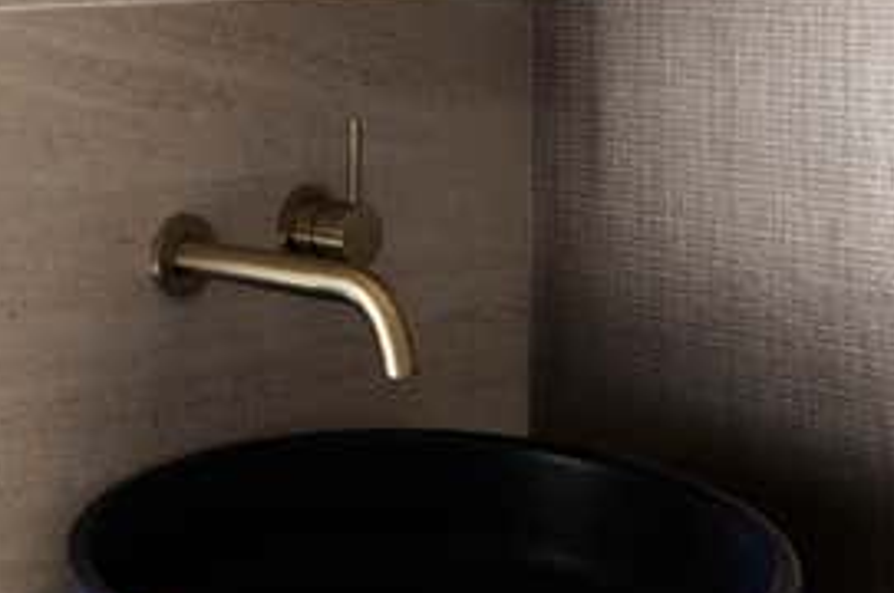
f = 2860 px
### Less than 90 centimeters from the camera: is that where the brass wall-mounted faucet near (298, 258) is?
no

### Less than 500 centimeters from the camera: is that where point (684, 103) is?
yes

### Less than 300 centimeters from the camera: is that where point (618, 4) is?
yes

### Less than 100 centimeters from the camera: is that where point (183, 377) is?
no

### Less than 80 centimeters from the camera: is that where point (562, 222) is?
no

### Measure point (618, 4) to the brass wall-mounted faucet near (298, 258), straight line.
343 millimeters

